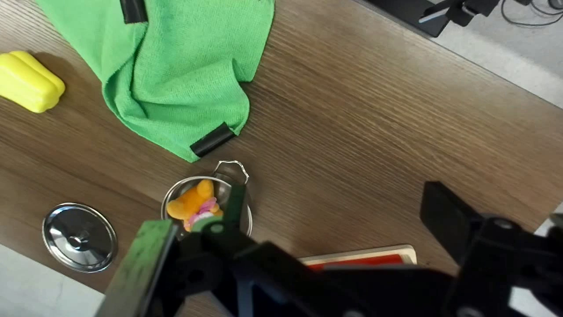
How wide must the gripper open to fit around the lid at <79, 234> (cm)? 9.8 centimeters.
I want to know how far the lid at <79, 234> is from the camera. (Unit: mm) 409 millimeters.
